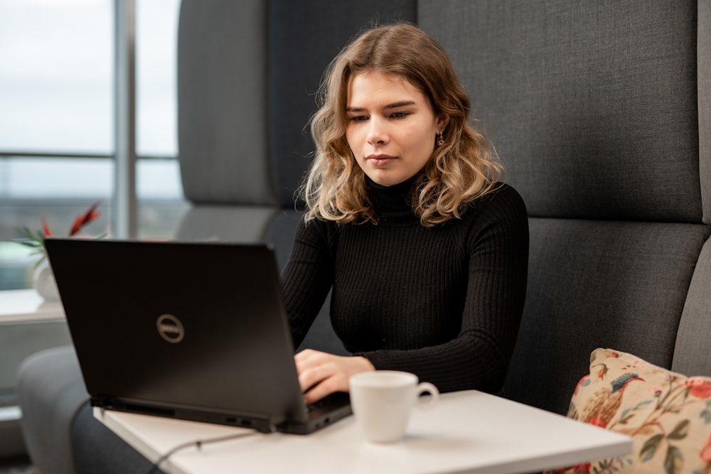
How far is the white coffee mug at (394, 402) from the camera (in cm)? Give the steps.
Opposite edges: (350, 400), (438, 400)
Real span ≈ 9.7 cm
Span in pixels = 438 - 350 = 88 px
Focal length ≈ 820 px
Depth = focal length * real span / span in pixels = 820 * 9.7 / 88 = 90.4 cm
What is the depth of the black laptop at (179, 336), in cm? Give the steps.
Opposite edges: (45, 240), (349, 414)
Real span ≈ 43.0 cm
Span in pixels = sqrt((349 - 45)^2 + (414 - 240)^2) = 350 px
Depth = focal length * real span / span in pixels = 820 * 43.0 / 350 = 100.7 cm
